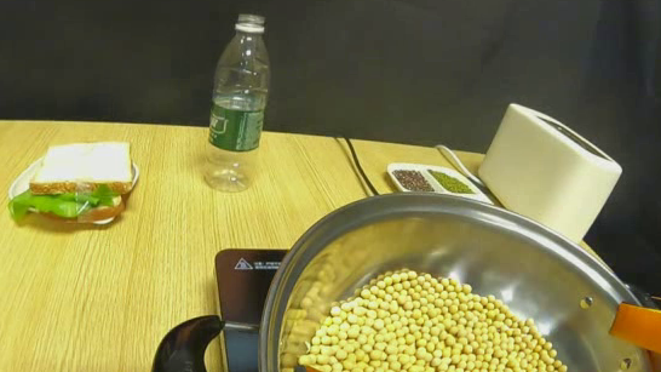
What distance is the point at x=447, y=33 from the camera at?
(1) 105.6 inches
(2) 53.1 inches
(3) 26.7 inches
3
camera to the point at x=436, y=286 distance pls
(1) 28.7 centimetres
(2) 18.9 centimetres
1
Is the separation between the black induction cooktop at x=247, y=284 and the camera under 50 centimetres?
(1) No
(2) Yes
2
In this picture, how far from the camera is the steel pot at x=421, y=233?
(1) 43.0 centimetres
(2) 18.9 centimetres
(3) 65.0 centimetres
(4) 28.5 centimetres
4
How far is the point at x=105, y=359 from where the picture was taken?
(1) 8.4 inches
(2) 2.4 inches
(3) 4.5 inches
1
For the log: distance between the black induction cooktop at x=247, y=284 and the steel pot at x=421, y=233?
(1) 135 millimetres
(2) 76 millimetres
1
